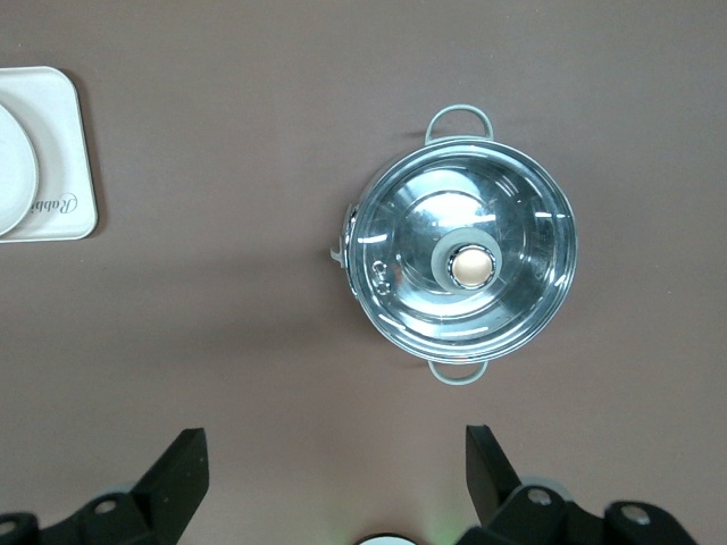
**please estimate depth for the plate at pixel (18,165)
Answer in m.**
0.578 metres

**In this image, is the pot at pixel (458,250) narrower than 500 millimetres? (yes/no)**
yes

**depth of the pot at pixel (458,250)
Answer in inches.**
16.5 inches

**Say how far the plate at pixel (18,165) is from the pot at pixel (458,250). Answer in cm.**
58.5 centimetres

